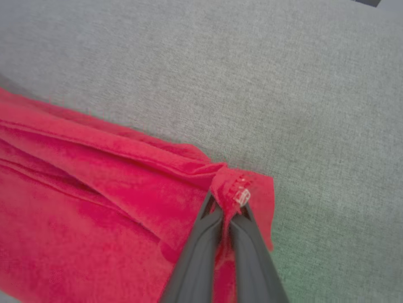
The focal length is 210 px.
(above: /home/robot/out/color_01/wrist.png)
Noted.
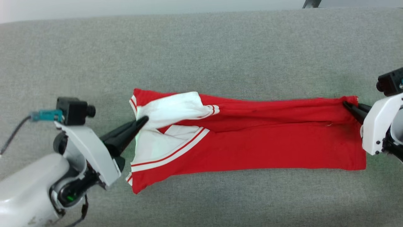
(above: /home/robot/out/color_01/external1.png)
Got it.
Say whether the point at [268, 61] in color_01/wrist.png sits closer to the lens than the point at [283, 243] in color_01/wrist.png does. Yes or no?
No.
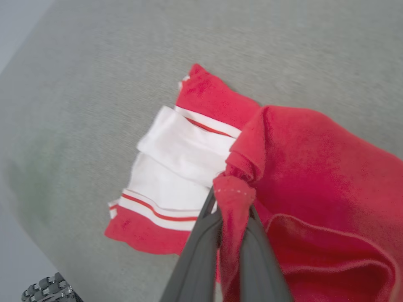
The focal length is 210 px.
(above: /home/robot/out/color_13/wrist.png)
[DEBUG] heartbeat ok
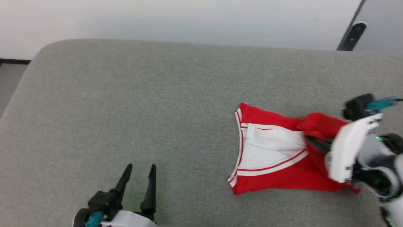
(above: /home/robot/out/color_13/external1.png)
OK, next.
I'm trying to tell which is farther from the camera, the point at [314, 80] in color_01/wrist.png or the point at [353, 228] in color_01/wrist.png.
The point at [314, 80] in color_01/wrist.png, it's more distant.
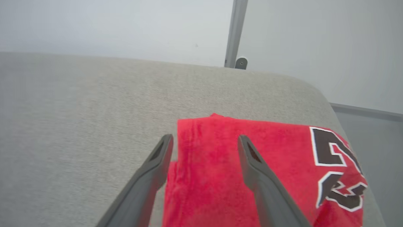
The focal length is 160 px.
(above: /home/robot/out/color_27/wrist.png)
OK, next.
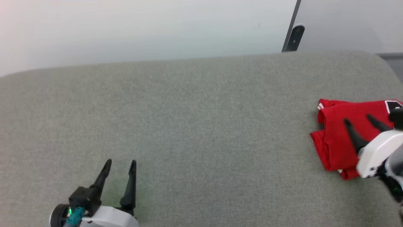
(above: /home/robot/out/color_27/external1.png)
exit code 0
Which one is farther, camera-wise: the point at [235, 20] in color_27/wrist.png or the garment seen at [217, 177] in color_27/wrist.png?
The point at [235, 20] in color_27/wrist.png, I'd say.
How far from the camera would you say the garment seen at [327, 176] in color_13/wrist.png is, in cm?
Looks like 13.8 centimeters.
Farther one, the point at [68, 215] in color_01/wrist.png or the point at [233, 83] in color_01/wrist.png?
The point at [233, 83] in color_01/wrist.png is the more distant one.
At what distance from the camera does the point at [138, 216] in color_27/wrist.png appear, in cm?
Close to 6.1 centimeters.
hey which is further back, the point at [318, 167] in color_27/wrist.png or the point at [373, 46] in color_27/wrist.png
The point at [373, 46] in color_27/wrist.png is further.
